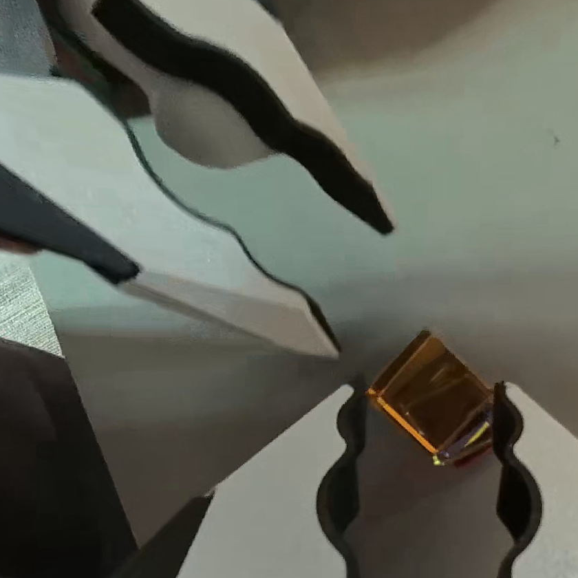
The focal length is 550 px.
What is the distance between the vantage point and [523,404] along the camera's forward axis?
10.9cm

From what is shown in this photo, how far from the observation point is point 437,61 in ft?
0.94

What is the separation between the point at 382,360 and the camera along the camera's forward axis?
0.25 metres

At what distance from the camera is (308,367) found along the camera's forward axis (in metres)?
0.27
